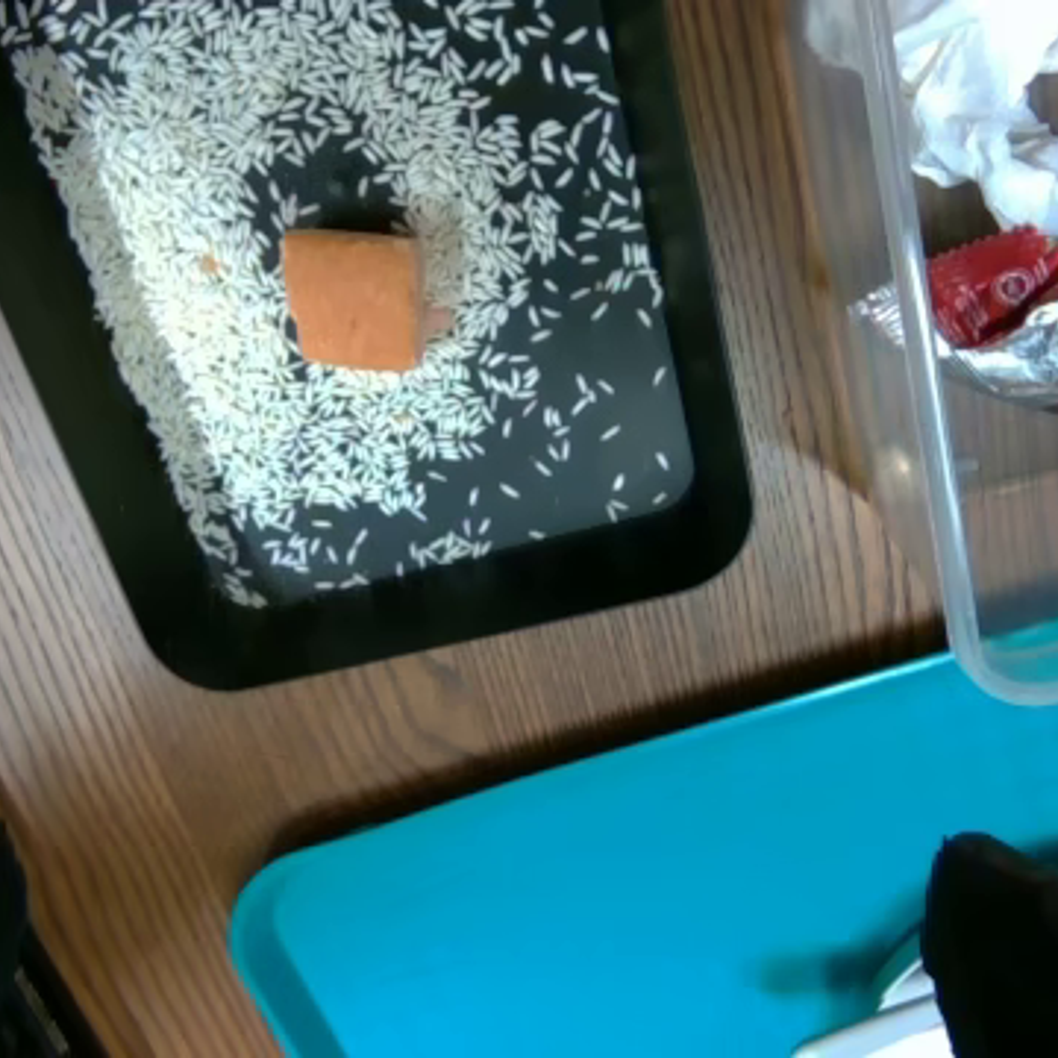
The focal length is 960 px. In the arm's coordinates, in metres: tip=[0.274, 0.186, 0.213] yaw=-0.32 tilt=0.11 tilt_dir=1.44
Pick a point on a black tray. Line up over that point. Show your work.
Black tray: at (233, 648)
Where the gripper would land: (488, 400)
Offset right in the picture ~ -0.082 m
Offset up in the picture ~ -0.080 m
Picture right, in the arm's axes = (cos(yaw), sin(yaw)) = (cos(-0.32), sin(-0.32)) = (0.949, -0.315)
Picture up, in the arm's axes = (-sin(yaw), cos(yaw)) = (0.315, 0.949)
Move = offset right * picture right + offset up * picture up = -0.082 * (0.949, -0.315) + (-0.080) * (0.315, 0.949) = (-0.103, -0.050) m
Goal = tip + move = (0.274, 0.186) + (-0.103, -0.050) = (0.171, 0.136) m
Length of the move = sqrt((-0.103)**2 + (-0.050)**2) = 0.114 m
Lined up to begin with (within 0.02 m)? 0.114 >= 0.02, so no
